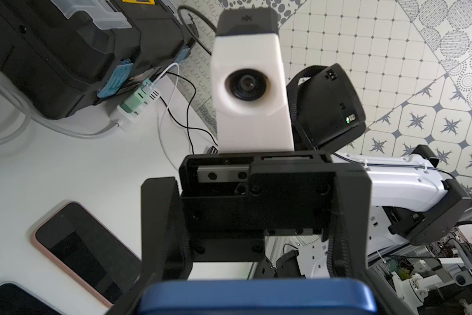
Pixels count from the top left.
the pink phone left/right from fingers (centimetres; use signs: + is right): -25.7
